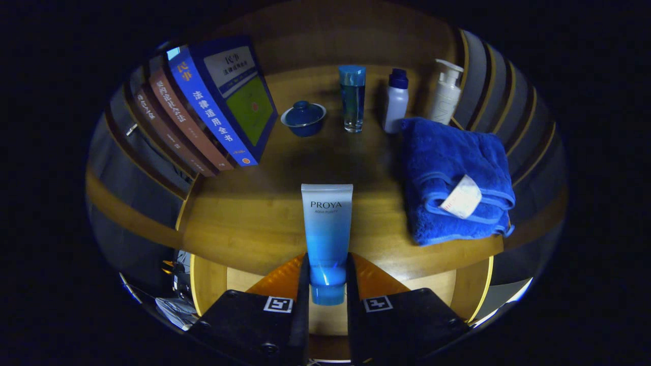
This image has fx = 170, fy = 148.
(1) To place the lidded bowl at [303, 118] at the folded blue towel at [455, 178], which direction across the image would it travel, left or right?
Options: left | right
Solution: right
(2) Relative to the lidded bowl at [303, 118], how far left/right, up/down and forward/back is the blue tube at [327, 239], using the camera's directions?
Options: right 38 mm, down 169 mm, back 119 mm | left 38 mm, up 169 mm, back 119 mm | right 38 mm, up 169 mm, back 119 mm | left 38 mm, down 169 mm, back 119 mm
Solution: right 38 mm, down 169 mm, back 119 mm
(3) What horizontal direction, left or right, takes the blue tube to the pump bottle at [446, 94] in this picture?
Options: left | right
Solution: right
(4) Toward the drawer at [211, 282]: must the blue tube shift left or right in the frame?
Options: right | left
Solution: left
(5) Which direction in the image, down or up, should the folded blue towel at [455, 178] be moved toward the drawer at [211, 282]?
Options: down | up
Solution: down
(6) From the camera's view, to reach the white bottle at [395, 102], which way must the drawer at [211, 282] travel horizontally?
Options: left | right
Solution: right
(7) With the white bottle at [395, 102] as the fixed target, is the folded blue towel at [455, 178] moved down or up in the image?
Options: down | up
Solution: up
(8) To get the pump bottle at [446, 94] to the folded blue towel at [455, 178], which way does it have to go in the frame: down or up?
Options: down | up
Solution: down
